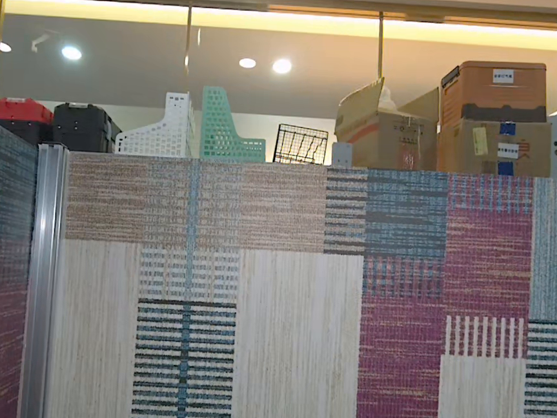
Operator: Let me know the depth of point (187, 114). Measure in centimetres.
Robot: 173.0
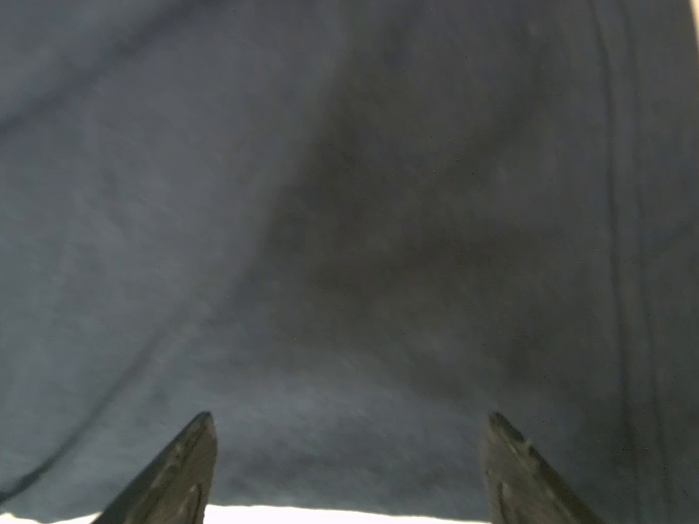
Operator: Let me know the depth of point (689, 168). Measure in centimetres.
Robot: 9.2
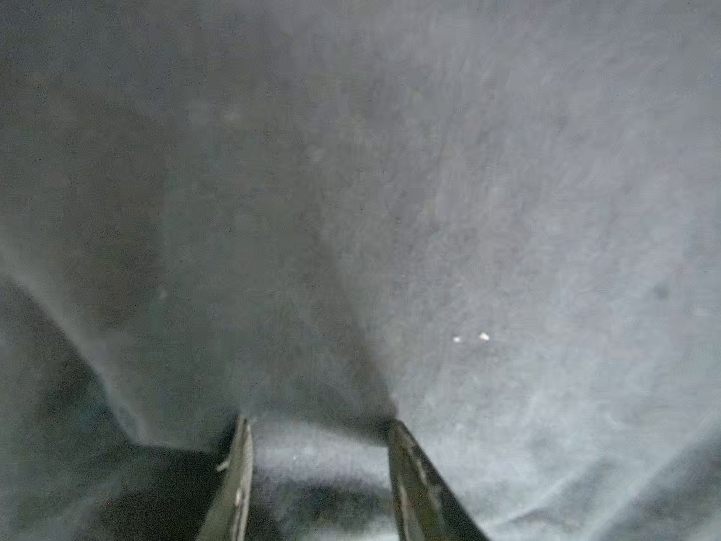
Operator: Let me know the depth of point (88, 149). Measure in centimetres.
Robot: 5.4
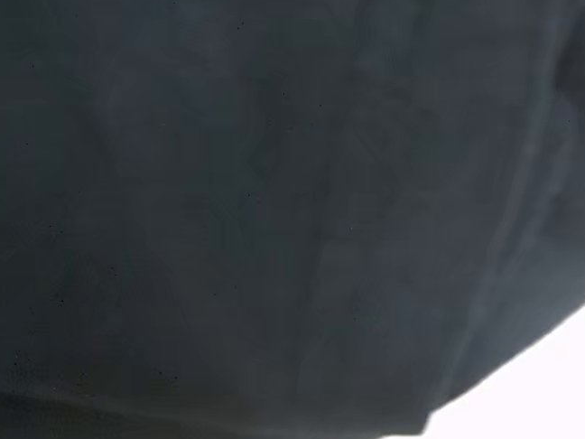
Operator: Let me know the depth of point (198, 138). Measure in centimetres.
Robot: 9.1
